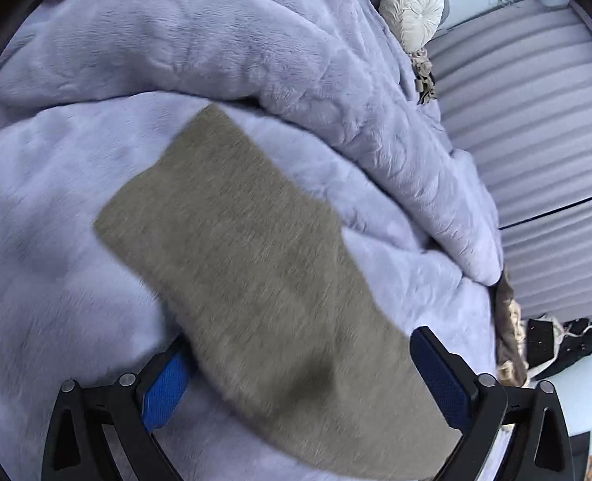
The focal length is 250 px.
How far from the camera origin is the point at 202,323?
0.078 m

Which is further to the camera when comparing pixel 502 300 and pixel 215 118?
pixel 502 300

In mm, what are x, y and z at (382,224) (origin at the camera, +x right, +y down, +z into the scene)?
(57, -11, 157)

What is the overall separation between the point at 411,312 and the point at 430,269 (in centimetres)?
4.9

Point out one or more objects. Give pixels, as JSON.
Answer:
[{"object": "blanket", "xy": [46, 263]}]

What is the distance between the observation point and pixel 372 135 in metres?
0.125

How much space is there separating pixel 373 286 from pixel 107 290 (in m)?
0.140

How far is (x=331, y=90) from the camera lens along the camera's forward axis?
10.2 cm

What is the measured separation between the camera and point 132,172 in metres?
0.078

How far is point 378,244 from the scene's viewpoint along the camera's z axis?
0.505 feet

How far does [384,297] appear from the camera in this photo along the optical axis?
15.2 centimetres

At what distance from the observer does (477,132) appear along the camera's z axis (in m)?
1.184

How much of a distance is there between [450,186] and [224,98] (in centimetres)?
19.3

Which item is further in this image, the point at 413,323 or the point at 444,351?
the point at 413,323

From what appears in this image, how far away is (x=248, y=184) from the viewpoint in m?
0.100

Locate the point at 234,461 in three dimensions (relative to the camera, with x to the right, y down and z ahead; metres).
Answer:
(-0.027, 0.090, 0.069)

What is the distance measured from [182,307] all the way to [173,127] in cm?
7.2

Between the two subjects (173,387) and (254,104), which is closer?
(173,387)
